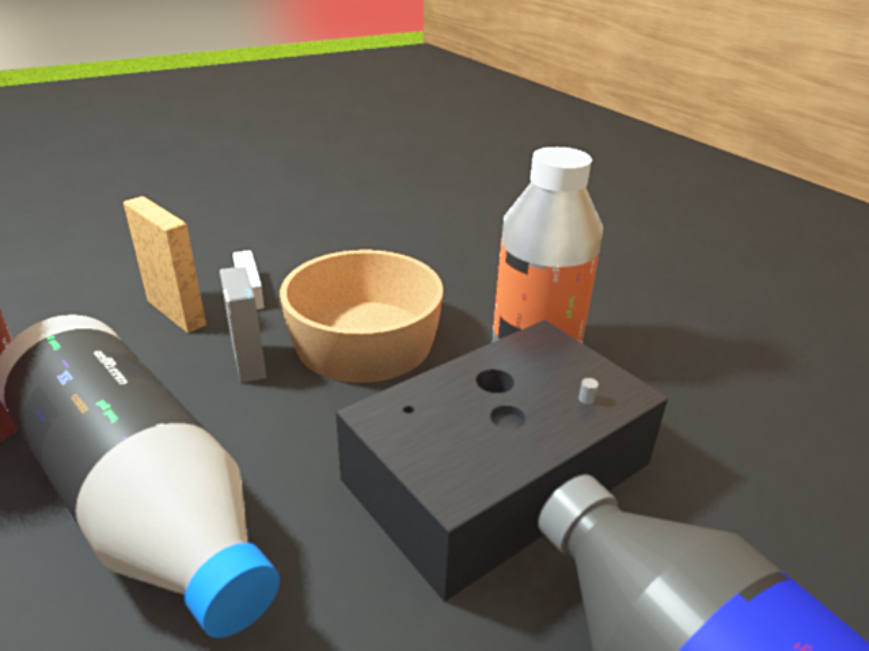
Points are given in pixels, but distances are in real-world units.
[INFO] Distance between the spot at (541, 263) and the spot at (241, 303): 16.1 centimetres
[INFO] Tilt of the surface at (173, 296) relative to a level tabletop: 89 degrees
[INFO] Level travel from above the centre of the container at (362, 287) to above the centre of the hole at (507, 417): 14.2 centimetres
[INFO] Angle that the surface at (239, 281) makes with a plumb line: 90 degrees
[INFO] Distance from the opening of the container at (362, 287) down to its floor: 3.5 centimetres
